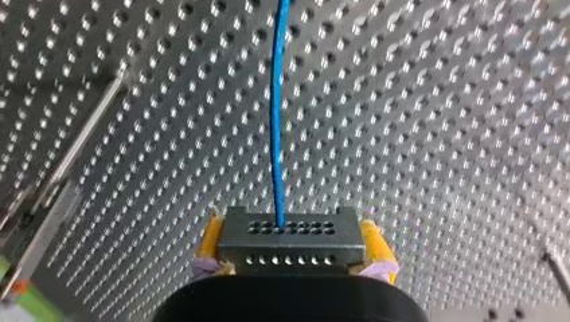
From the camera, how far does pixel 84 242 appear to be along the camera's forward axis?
1.323 ft

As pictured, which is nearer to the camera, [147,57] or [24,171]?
[147,57]

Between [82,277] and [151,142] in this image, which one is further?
[82,277]

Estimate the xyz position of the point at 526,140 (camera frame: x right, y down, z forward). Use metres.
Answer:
(0.173, -0.023, 0.294)

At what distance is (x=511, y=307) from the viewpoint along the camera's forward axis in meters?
0.463

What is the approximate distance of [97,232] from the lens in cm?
39.1

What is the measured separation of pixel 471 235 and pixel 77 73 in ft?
1.142

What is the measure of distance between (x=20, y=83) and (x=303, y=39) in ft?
0.638

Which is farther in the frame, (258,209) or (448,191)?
(258,209)

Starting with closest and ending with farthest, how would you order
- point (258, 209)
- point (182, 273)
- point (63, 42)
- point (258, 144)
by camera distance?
point (63, 42), point (258, 144), point (258, 209), point (182, 273)

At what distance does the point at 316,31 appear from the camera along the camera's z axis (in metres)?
0.242

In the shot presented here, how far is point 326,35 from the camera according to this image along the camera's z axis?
0.800 feet

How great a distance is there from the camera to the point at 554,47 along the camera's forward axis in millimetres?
244

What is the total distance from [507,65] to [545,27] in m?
0.028

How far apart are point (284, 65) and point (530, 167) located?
0.206 meters

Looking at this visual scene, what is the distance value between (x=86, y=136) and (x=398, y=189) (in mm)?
234

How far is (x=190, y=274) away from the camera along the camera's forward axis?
438 millimetres

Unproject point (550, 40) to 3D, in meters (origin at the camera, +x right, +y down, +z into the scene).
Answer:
(0.157, -0.078, 0.241)

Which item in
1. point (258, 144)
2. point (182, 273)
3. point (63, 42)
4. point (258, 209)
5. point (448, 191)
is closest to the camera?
point (63, 42)

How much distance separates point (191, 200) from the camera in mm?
353

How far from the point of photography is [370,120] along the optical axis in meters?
0.286

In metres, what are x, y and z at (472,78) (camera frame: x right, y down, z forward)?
(0.119, -0.060, 0.261)

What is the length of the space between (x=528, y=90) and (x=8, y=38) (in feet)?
1.094
